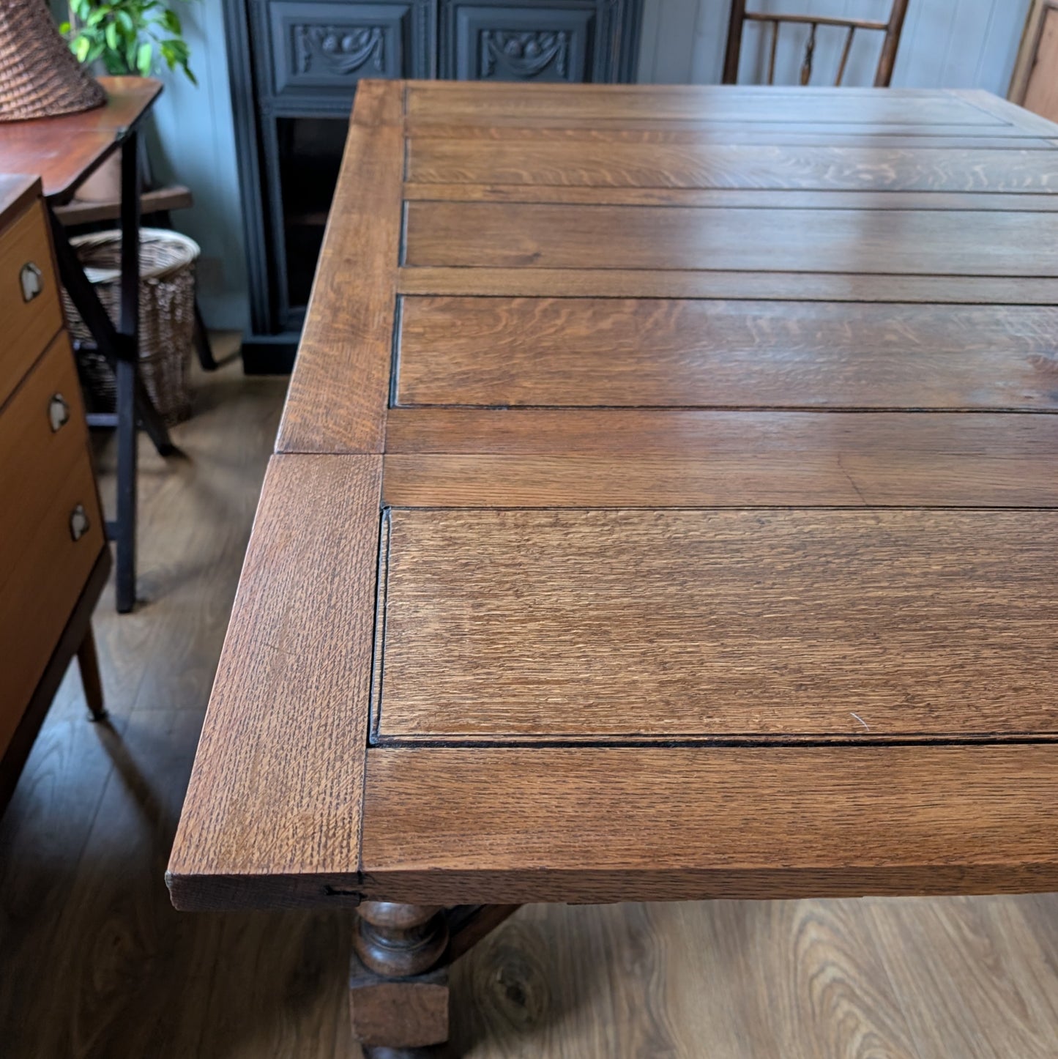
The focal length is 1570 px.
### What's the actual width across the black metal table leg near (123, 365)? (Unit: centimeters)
3.0 cm.

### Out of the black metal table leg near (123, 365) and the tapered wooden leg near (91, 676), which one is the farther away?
The black metal table leg.

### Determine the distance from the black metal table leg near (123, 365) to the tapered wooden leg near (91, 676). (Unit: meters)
0.526 m.

